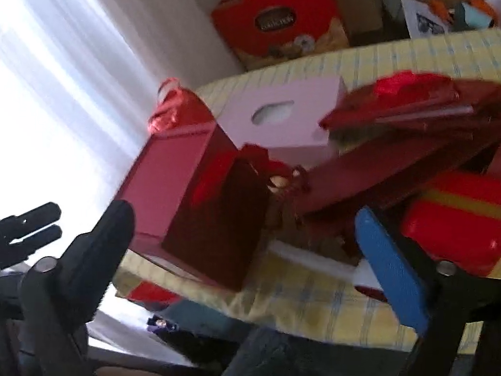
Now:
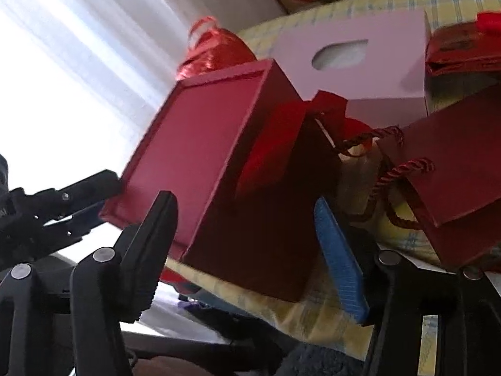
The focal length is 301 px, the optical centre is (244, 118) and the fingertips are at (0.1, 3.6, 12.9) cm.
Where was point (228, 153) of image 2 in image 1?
[184, 188]
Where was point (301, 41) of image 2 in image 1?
[245, 102]
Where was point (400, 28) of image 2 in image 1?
[319, 91]
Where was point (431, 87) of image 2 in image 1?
[340, 135]
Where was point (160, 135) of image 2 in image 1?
[137, 177]
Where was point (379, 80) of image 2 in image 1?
[300, 132]
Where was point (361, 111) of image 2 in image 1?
[285, 155]
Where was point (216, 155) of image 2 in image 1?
[175, 189]
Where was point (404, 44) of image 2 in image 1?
[320, 104]
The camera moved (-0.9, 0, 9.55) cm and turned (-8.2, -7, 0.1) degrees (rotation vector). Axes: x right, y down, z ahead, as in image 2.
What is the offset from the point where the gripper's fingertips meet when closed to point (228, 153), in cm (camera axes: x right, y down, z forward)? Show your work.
In image 1: (184, 188)
Lens distortion: too large to triangulate
Estimated depth ≈ 15.1 cm
Right of the camera = (x - centre x) · depth / focal length = (228 - 244) · 15.1 / 301 = -0.8 cm
Down from the camera = (y - centre y) · depth / focal length = (153 - 118) · 15.1 / 301 = 1.8 cm
Offset = (right, down, depth) - fingertips = (-0.8, 1.8, 15.1) - (0.1, 3.6, 12.9) = (-0.9, -1.8, 2.2) cm
Between the fingers? no
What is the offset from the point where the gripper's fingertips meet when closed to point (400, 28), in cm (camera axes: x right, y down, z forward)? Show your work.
In image 1: (319, 91)
Lens distortion: too large to triangulate
Estimated depth ≈ 23.8 cm
Right of the camera ≈ 14.3 cm
Down from the camera ≈ -8.2 cm
Offset = (right, down, depth) - fingertips = (14.3, -8.2, 23.8) - (0.1, 3.6, 12.9) = (14.2, -11.8, 10.9) cm
Between the fingers? no
